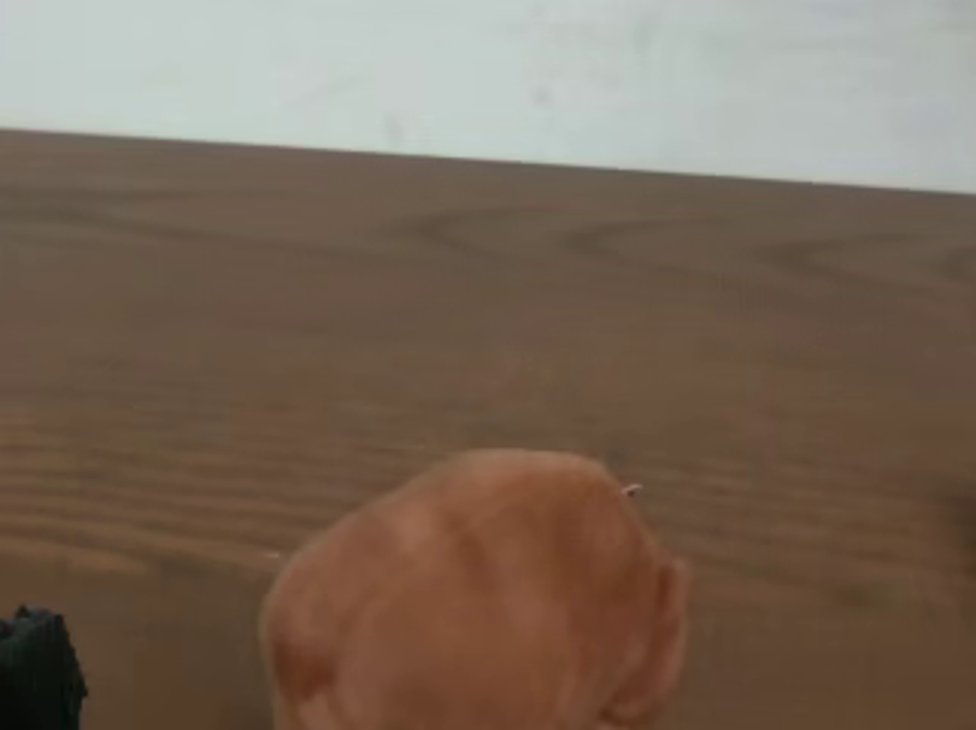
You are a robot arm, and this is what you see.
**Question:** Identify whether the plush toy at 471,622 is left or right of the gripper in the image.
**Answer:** Hmm, left.

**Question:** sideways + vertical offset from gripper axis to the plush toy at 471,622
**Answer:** It's 11 millimeters to the left and 81 millimeters down.

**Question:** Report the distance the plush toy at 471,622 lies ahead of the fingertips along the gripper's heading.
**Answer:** 92 millimeters or so.

